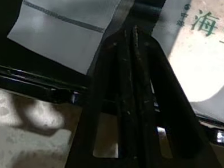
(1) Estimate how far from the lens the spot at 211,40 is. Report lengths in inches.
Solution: 5.6 inches.
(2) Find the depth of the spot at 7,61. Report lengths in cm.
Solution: 15.8 centimeters.
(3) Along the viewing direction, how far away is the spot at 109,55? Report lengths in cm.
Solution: 11.7 centimeters.
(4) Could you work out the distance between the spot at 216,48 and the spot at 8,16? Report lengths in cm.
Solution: 8.8 centimeters.
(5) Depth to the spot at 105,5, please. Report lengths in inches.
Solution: 5.8 inches.
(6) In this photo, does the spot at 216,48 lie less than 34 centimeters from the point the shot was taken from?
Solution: Yes.
